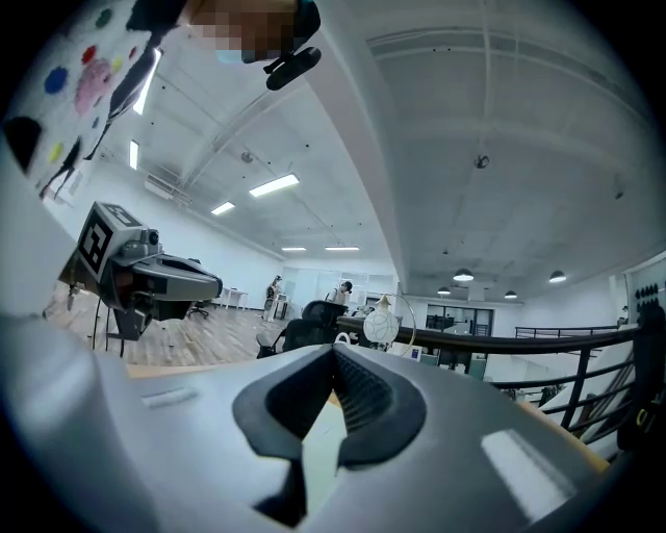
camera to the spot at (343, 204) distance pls 152 in
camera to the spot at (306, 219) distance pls 189 in
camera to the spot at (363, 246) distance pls 216 in
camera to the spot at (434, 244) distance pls 152 in
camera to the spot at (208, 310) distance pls 153 in
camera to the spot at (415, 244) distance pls 162 in
